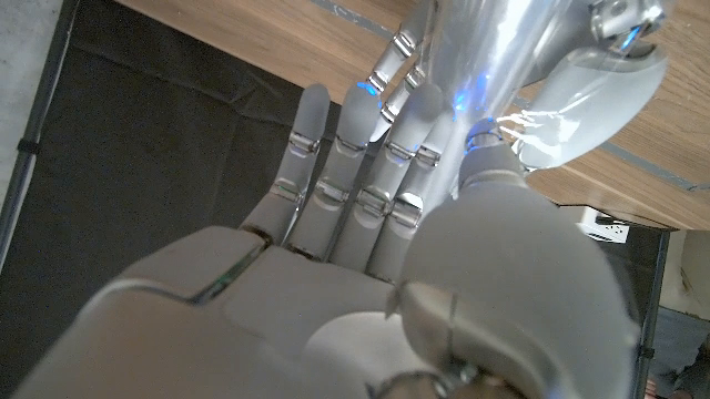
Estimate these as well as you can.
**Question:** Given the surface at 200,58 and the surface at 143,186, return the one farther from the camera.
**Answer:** The surface at 143,186.

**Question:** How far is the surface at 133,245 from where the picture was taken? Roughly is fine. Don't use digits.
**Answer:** Fifty-seven centimetres.

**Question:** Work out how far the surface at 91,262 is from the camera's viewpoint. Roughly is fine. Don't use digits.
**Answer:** Fifty-six centimetres.

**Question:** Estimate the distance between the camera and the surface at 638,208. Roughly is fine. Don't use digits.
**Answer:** Forty-four centimetres.

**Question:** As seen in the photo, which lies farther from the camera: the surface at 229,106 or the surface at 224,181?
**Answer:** The surface at 224,181.

